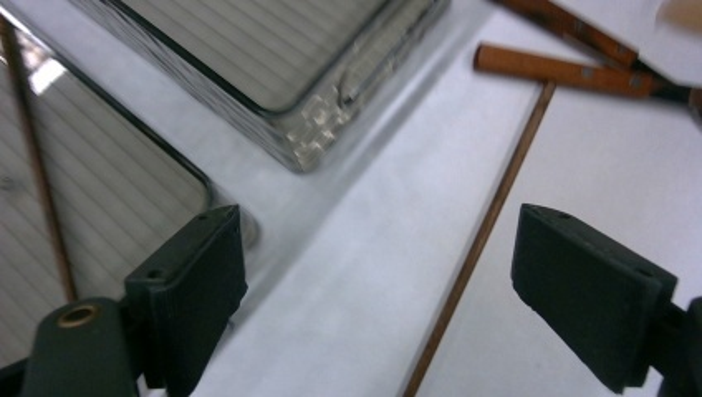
**how far between the thin brown stick at [38, 177] and point [634, 234]**
33 cm

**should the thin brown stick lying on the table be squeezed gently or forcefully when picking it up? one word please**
gently

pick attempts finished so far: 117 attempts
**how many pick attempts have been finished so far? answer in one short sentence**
117 attempts have been finished so far.

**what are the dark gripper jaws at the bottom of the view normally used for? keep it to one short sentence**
they're used to grab and hold things.

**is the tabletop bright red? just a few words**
no, it's not red

